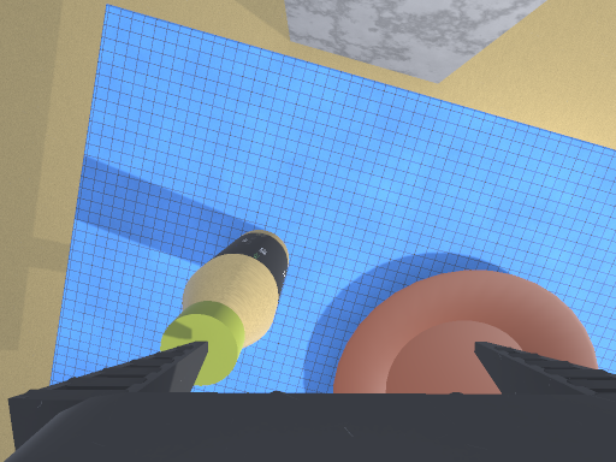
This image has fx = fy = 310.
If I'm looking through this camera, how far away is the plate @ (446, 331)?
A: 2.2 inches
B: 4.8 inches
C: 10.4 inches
C
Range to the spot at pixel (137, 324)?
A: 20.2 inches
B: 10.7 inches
B
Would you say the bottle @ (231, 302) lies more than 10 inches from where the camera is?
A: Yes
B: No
B
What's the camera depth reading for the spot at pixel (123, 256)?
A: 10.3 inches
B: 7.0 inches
A
